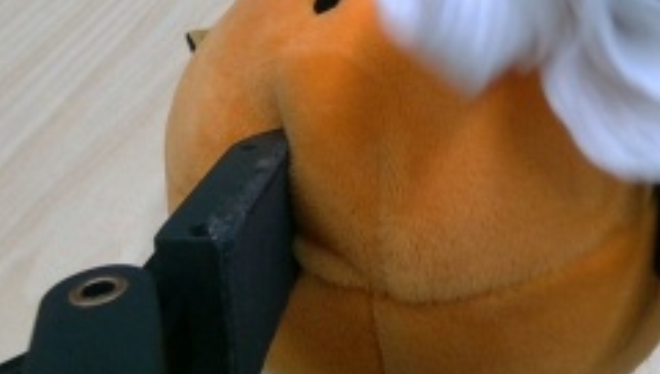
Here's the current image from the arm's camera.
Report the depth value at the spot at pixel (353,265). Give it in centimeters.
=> 8.4 cm
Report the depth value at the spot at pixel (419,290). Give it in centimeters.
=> 8.0 cm
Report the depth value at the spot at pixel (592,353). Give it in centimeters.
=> 8.4 cm
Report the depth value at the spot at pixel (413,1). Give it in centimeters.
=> 6.5 cm
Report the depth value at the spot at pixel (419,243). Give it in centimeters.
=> 7.9 cm
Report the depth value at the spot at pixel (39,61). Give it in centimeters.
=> 24.5 cm
